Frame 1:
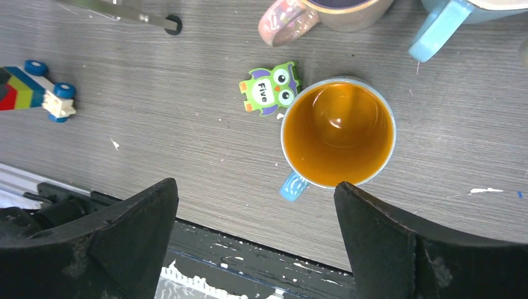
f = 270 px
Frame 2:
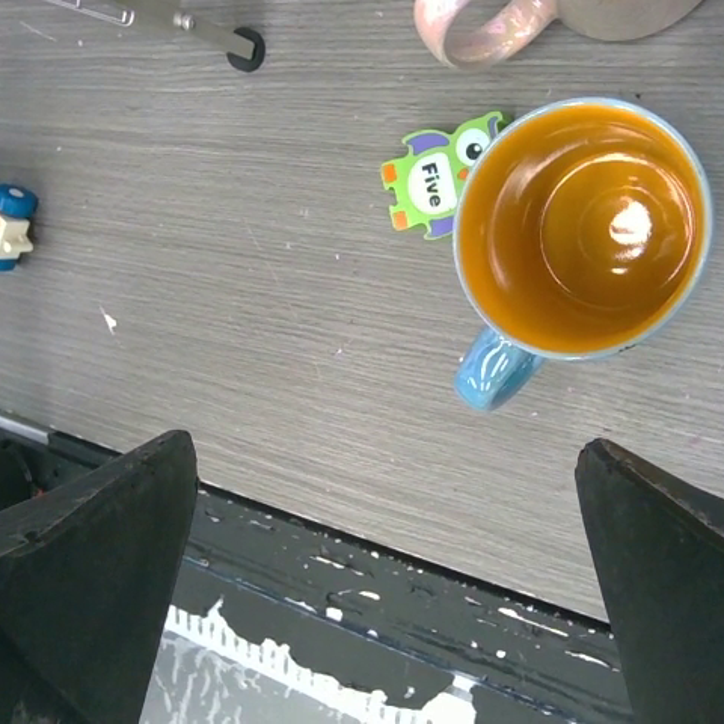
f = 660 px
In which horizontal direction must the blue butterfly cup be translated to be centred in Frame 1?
Left
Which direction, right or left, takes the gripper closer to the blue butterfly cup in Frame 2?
Right
